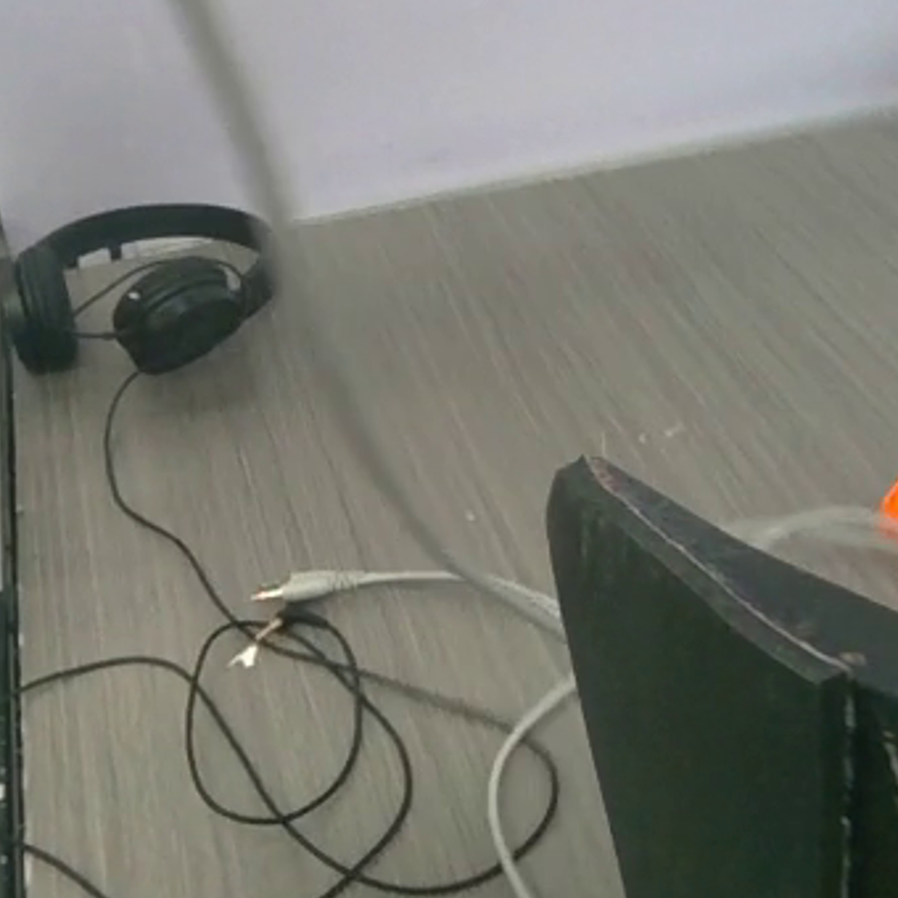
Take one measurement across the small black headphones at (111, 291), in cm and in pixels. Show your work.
True size ≈ 15.5 cm
Edge pixels: (0, 298), (271, 283)
Size in the image = √((271 - 0)² + (298 - 283)²) = 271 px
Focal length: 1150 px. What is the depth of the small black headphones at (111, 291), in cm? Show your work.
Depth = focal length · true size / size in the image = 1150 · 15.5 / 271 = 65.8 cm
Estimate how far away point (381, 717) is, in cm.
46.8
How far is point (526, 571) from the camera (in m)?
0.520
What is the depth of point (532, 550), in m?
0.527
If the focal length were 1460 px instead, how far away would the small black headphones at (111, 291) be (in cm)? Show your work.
Depth = focal length · true size / size in the image = 1460 · 15.5 / 271 = 83.5 cm
